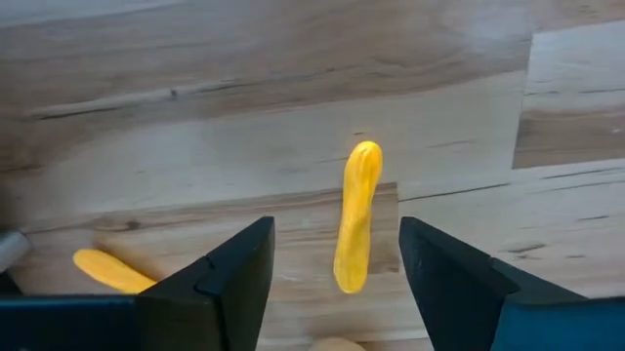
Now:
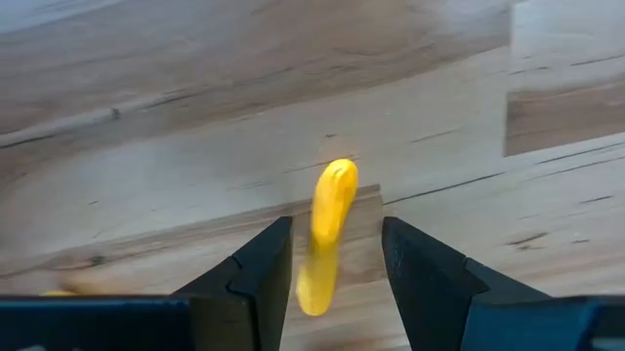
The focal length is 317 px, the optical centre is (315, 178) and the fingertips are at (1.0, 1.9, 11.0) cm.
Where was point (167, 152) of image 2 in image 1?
[213, 134]
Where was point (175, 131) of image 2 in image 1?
[223, 115]
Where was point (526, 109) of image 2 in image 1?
[536, 128]
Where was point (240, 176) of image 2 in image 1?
[275, 163]
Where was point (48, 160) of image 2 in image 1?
[109, 129]
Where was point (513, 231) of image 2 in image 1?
[513, 240]
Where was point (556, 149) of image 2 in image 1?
[560, 167]
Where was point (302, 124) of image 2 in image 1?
[336, 120]
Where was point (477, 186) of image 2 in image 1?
[484, 194]
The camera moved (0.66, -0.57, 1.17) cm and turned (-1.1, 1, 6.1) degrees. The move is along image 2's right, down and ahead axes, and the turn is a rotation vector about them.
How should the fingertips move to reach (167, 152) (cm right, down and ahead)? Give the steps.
Same point in image 1: (213, 134)
Lens distortion: small
Without the rotation = (213, 134) rotated by (1.1, -1, -6.1) degrees = (202, 139)
Shift in x = 202 - 167 = 35 px
Pixels from centre = 202 - 315 = -113 px
Depth = (focal length × move right - pixels from centre × move ahead) / shift = (317 × 0.66 - (-113) × 1.17) / 35 = (209.22 - (-132.21)) / 35 = 341.43 / 35 = 9.8 cm
Right of the camera = (x - centre x) × depth / focal length = (167 - 315) × 9.8 / 317 = -4.6 cm
Down from the camera = (y - centre y) × depth / focal length = (152 - 178) × 9.8 / 317 = -0.8 cm
Offset = (right, down, depth) - fingertips = (-4.6, -0.8, 9.8) - (1.0, 1.9, 11.0) = (-5.6, -2.7, -1.2) cm
Between the fingers? no
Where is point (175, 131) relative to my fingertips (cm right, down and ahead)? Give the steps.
Same point in image 1: (223, 115)
Lens distortion: small
Without the rotation = (223, 115) rotated by (1.1, -1, -6.1) degrees = (210, 119)
Shift in x = 210 - 175 = 35 px
Pixels from centre = 210 - 315 = -105 px
Depth = (focal length × move right - pixels from centre × move ahead) / shift = (317 × 0.66 - (-105) × 1.17) / 35 = (209.22 - (-122.85)) / 35 = 332.07 / 35 = 9.5 cm
Right of the camera = (x - centre x) × depth / focal length = (175 - 315) × 9.5 / 317 = -4.2 cm
Down from the camera = (y - centre y) × depth / focal length = (131 - 178) × 9.5 / 317 = -1.4 cm
Offset = (right, down, depth) - fingertips = (-4.2, -1.4, 9.5) - (1.0, 1.9, 11.0) = (-5.2, -3.3, -1.5) cm
Between the fingers? no
